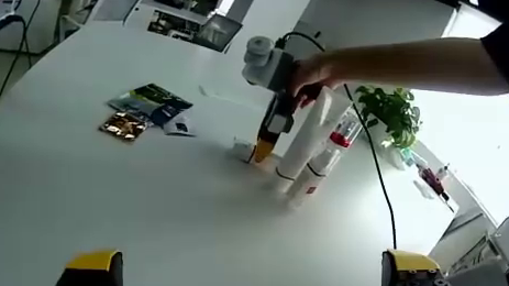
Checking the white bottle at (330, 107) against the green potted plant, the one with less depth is the white bottle.
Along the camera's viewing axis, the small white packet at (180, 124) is 40.5 cm out.
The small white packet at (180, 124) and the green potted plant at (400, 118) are 98.4 cm apart.
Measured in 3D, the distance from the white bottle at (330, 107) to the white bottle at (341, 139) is 6.6 cm.
